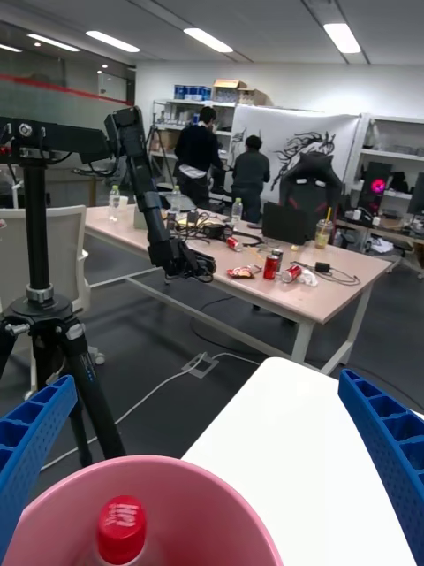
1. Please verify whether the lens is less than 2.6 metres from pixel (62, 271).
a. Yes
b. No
a.
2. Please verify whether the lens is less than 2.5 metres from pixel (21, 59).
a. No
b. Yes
a.
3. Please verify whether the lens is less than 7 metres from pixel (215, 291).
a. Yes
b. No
a.
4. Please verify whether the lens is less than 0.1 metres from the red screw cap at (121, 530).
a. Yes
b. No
b.
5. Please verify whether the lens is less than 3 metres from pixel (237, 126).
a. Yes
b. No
b.
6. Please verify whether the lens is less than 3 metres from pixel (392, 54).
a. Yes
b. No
b.
